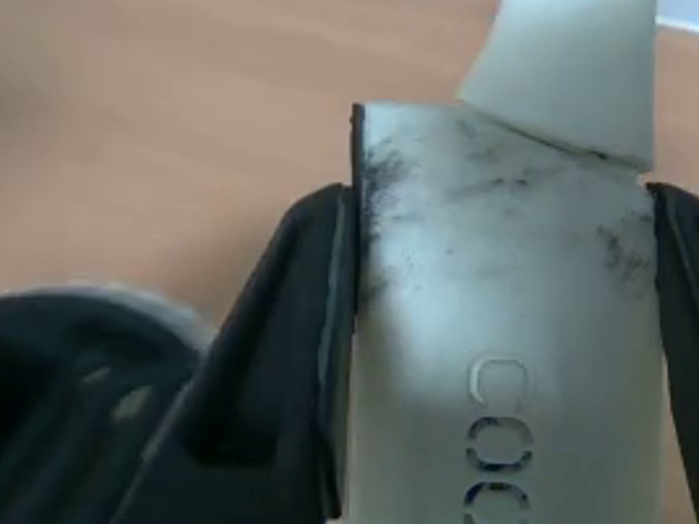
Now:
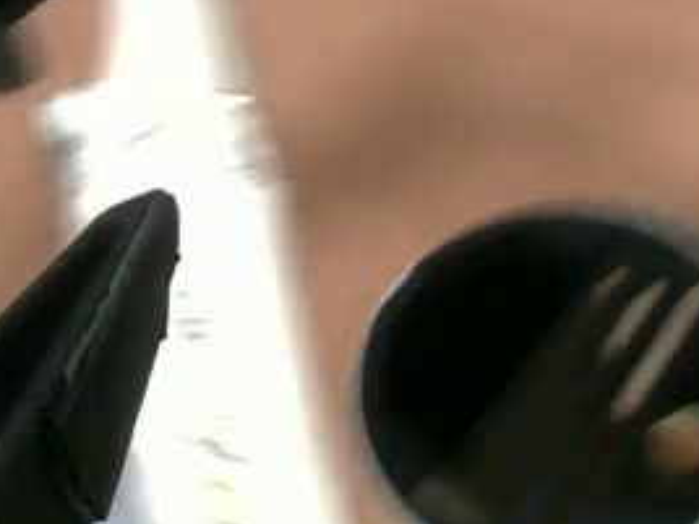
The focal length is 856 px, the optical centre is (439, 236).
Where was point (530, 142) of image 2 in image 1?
[156, 148]
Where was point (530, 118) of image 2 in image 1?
[156, 120]
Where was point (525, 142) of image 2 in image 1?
[150, 149]
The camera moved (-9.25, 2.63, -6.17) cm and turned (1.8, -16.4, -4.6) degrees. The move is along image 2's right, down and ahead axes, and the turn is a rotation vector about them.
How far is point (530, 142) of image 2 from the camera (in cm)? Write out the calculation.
Same point in image 1: (156, 148)
Lens distortion: small
Without the rotation = (156, 148) rotated by (-1.8, 16.4, 4.6) degrees = (417, 167)
Parallax in x = 417 − 530 = -113 px
Pixels from centre = 417 − 439 = -22 px
Depth = (focal length × move right − pixels from centre × move ahead) / parallax = (856 × (-9.25) − (-22) × (-6.17)) / (-113) = (-7918 − 135.74) / (-113) = -8053.74 / (-113) = 71.3 cm
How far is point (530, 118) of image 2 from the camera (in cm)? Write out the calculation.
Same point in image 1: (156, 120)
Lens distortion: small
Without the rotation = (156, 120) rotated by (-1.8, 16.4, 4.6) degrees = (419, 141)
Parallax in x = 419 − 530 = -111 px
Pixels from centre = 419 − 439 = -20 px
Depth = (focal length × move right − pixels from centre × move ahead) / parallax = (856 × (-9.25) − (-20) × (-6.17)) / (-111) = (-7918 − 123.4) / (-111) = -8041.4 / (-111) = 72.4 cm
